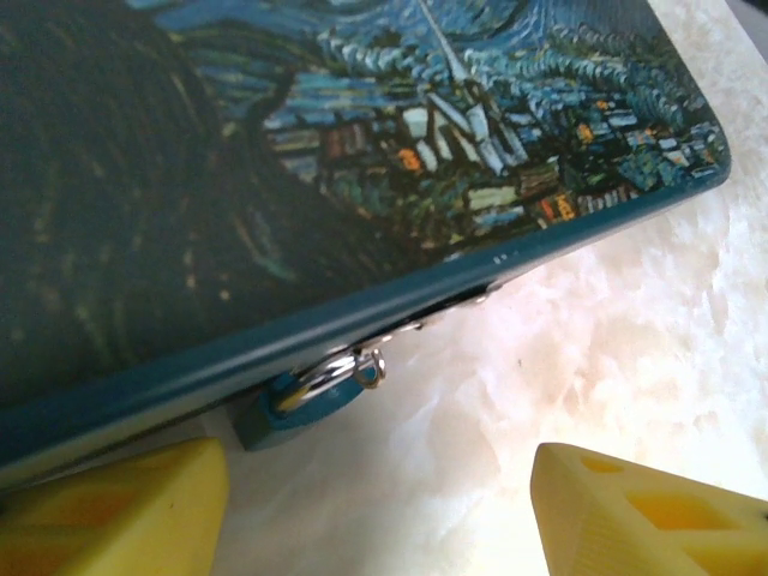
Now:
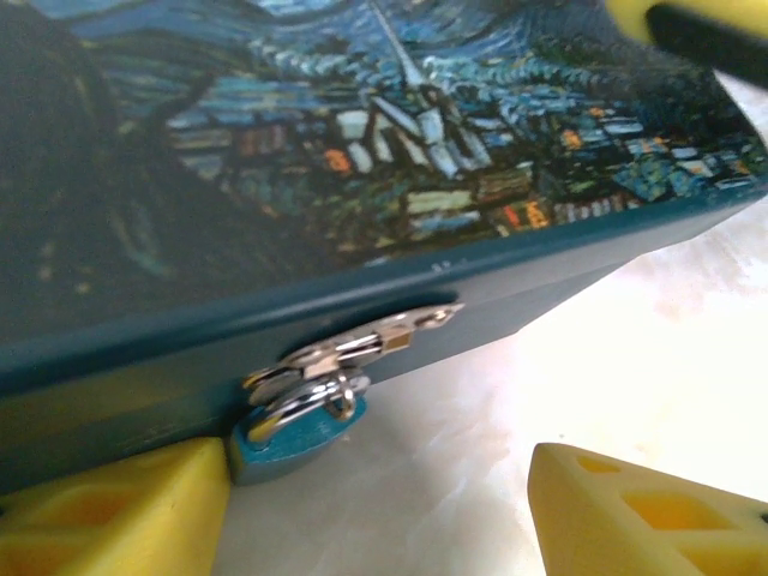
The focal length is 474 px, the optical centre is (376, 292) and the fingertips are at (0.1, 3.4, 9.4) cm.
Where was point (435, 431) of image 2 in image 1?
[414, 351]
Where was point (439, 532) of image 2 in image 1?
[417, 437]
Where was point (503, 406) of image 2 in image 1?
[473, 333]
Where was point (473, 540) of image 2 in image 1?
[444, 446]
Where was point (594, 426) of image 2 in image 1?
[550, 355]
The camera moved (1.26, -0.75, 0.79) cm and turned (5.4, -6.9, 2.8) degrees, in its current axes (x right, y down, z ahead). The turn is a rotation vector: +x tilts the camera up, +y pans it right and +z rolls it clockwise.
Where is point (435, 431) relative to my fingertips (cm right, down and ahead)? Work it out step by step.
Same point in image 1: (414, 351)
Lens distortion: small
With the camera's turn undone = (414, 351) rotated by (-5.4, 6.9, -2.8) degrees = (478, 395)
Shift in x = 478 - 435 = 43 px
Pixels from centre = 478 - 376 = 102 px
Depth = (focal length × move right - pixels from centre × move ahead) / shift = (474 × 1.26 - 102 × 0.79) / 43 = (597.24 - 80.58) / 43 = 516.66 / 43 = 12.0 cm
Right of the camera = (x - centre x) × depth / focal length = (435 - 376) × 12.0 / 474 = 1.5 cm
Down from the camera = (y - centre y) × depth / focal length = (431 - 292) × 12.0 / 474 = 3.5 cm
From the fingertips = (right, down, depth) - fingertips = (1.5, 3.5, 12.0) - (0.1, 3.4, 9.4) = (1.4, 0.1, 2.6) cm
Would the fingertips close on that exact spot? no
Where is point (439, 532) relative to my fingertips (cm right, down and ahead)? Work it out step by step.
Same point in image 1: (417, 437)
Lens distortion: small
With the camera's turn undone = (417, 437) rotated by (-5.4, 6.9, -2.8) degrees = (487, 487)
Shift in x = 487 - 439 = 48 px
Pixels from centre = 487 - 376 = 111 px
Depth = (focal length × move right - pixels from centre × move ahead) / shift = (474 × 1.26 - 111 × 0.79) / 48 = (597.24 - 87.69) / 48 = 509.55 / 48 = 10.6 cm
Right of the camera = (x - centre x) × depth / focal length = (439 - 376) × 10.6 / 474 = 1.4 cm
Down from the camera = (y - centre y) × depth / focal length = (532 - 292) × 10.6 / 474 = 5.4 cm
From the fingertips = (right, down, depth) - fingertips = (1.4, 5.4, 10.6) - (0.1, 3.4, 9.4) = (1.3, 2.0, 1.2) cm
Would the fingertips close on that exact spot? no
